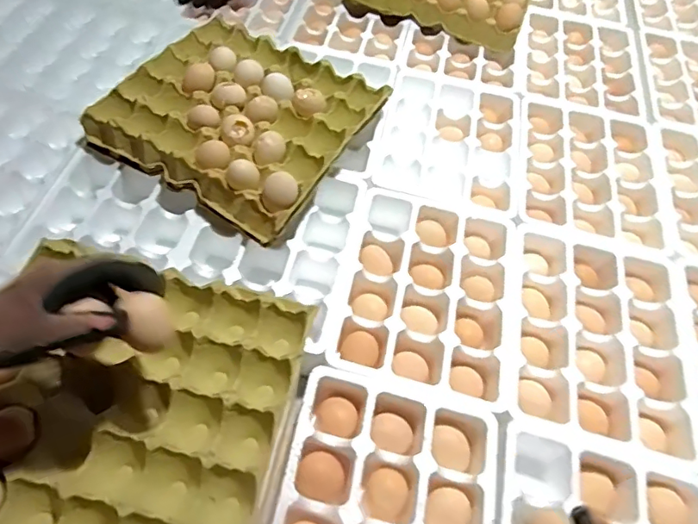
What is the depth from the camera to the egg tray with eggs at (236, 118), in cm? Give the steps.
Opposite edges: (116, 84), (312, 198)
Physical size across the view: about 29.7 cm
Size in pixels = sqrt((312 - 116)^2 + (198 - 84)^2) = 227 px
Focal length: about 530 px
Distance from the camera = focal length * physical size / size in pixels = 530 * 29.7 / 227 = 69.3 cm
